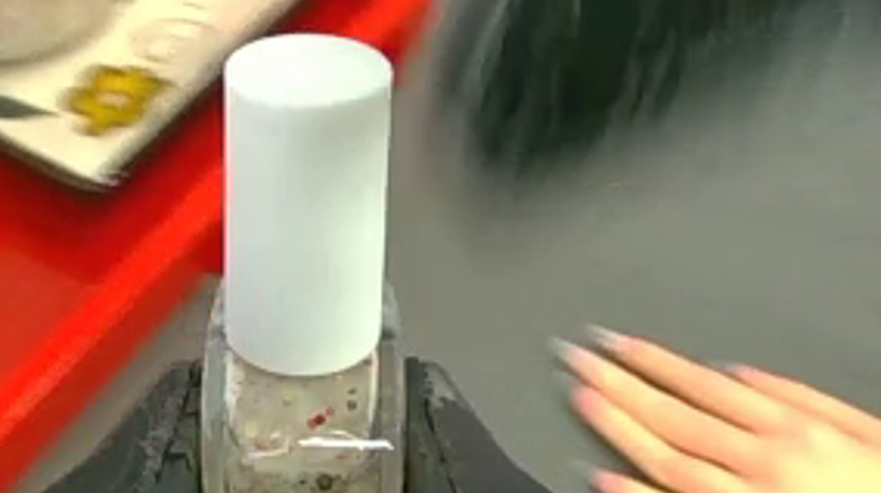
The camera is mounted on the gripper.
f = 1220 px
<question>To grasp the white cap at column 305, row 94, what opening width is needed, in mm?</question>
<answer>15 mm</answer>
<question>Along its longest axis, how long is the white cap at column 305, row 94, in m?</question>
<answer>0.03 m</answer>
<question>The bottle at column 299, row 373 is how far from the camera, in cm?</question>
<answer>12 cm</answer>
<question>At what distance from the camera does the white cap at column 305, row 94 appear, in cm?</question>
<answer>11 cm</answer>
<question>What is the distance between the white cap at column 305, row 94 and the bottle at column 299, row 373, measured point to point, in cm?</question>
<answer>3 cm</answer>
